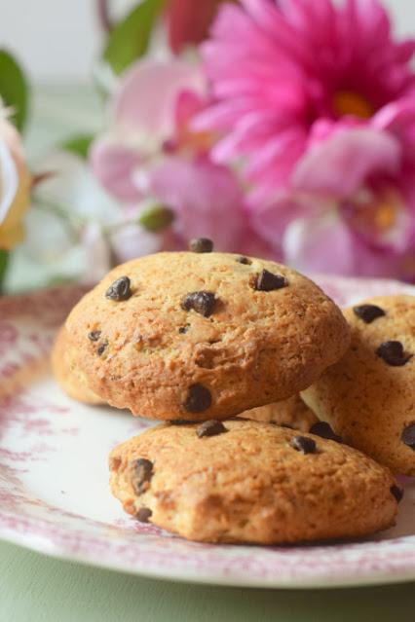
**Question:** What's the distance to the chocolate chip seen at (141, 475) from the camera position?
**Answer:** Estimated at 13.1 in.

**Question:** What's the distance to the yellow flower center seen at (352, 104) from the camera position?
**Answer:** Estimated at 19.6 in.

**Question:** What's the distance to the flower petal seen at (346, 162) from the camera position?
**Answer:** Estimated at 19.1 in.

